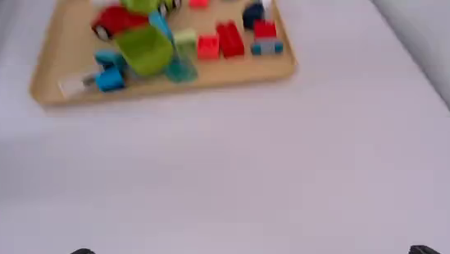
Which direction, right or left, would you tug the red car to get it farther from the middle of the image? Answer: Left
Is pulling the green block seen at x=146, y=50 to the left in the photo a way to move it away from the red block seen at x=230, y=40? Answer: Yes
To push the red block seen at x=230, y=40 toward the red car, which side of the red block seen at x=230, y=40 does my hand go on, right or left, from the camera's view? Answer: Right
